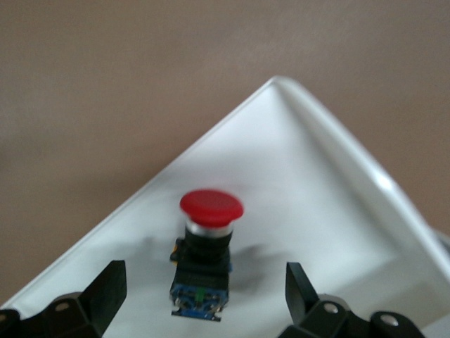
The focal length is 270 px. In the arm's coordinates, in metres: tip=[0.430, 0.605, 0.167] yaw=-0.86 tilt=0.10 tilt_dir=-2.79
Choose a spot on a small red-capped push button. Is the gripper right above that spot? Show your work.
Small red-capped push button: at (213, 209)
Going straight down, the gripper lands at: (211, 250)
Offset right in the picture ≈ 0.001 m
Offset up in the picture ≈ 0.029 m
Picture right, in the arm's axes = (cos(yaw), sin(yaw)) = (cos(-0.86), sin(-0.86)) = (0.652, -0.758)
Picture up, in the arm's axes = (-sin(yaw), cos(yaw)) = (0.758, 0.652)
Move = offset right * picture right + offset up * picture up = 0.001 * (0.652, -0.758) + 0.029 * (0.758, 0.652) = (0.023, 0.018) m
Target = tip + move = (0.430, 0.605) + (0.023, 0.018) = (0.453, 0.623) m
Distance to move = sqrt(0.023^2 + 0.018^2) = 0.029 m
Lined up (within 0.02 m)? 0.029 >= 0.02, so no
